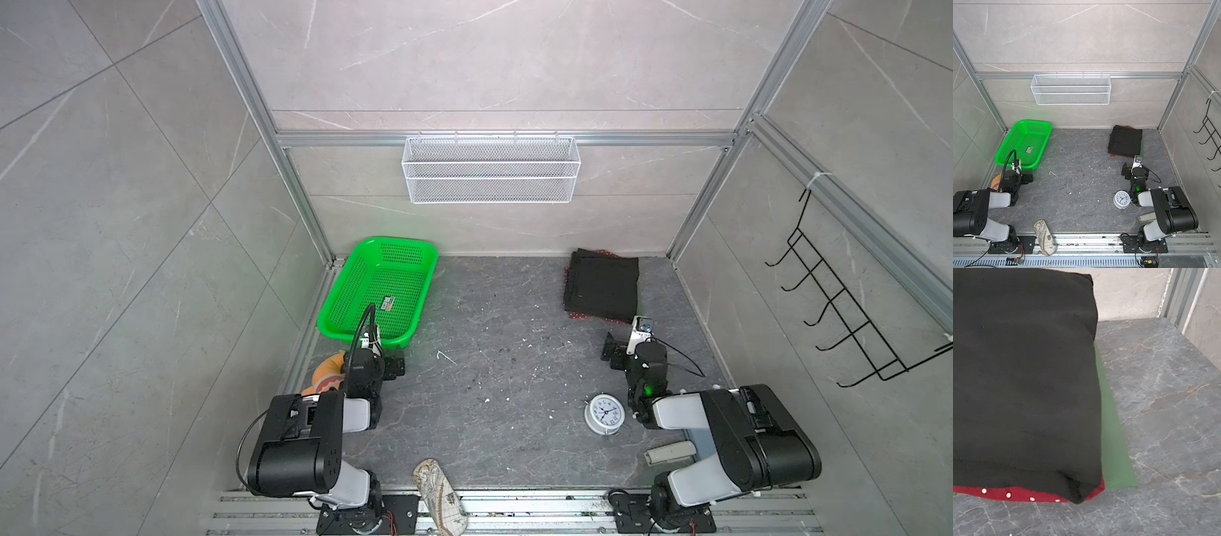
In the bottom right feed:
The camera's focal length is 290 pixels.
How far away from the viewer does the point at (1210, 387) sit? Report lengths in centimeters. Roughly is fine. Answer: Roughly 35cm.
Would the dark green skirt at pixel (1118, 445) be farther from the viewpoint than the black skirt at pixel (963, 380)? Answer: Yes.
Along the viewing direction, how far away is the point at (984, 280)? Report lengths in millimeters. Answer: Roughly 261mm.
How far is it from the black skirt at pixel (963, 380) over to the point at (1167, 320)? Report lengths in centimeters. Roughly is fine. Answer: Roughly 35cm.
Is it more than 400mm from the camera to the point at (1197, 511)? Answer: No.
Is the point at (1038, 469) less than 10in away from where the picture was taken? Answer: Yes.
